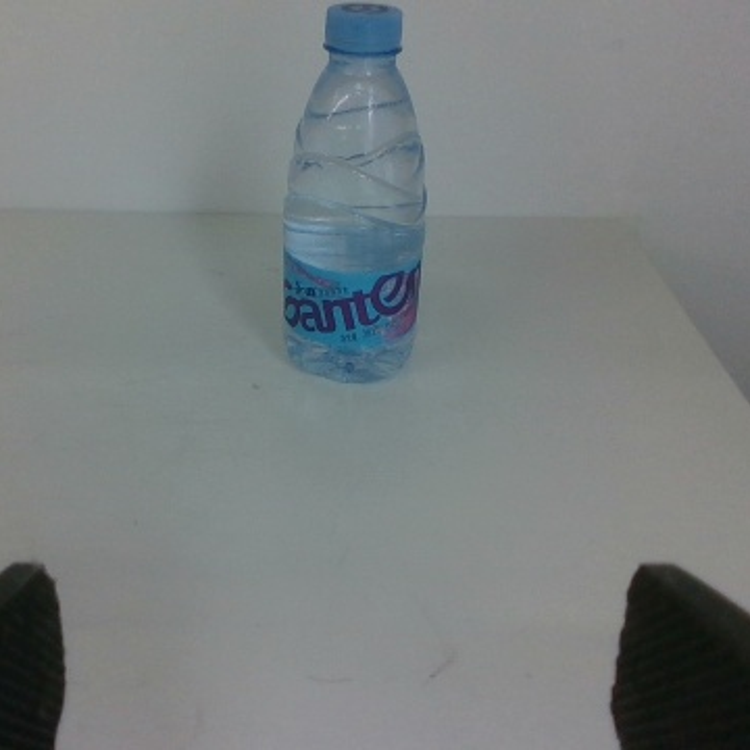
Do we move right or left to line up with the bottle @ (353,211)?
Right.
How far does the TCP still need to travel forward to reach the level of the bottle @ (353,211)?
31.1cm.
